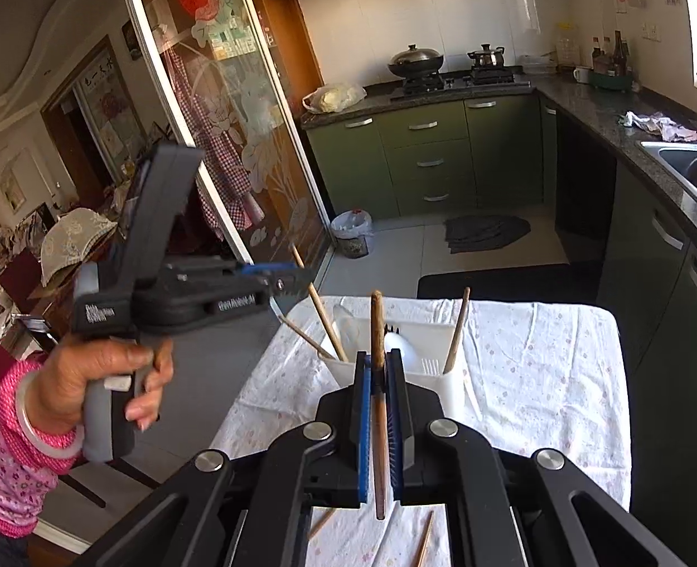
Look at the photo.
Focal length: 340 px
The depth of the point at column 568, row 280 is 1.35 m.
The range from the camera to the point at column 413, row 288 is 1.68 m.
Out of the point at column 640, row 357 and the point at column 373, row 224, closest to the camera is the point at column 640, row 357.
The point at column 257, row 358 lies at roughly 1.64 m from the camera.
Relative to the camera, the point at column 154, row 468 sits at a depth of 1.27 m.
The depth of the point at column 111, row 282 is 0.15 m.
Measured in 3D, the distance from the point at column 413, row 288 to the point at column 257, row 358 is 0.85 m.
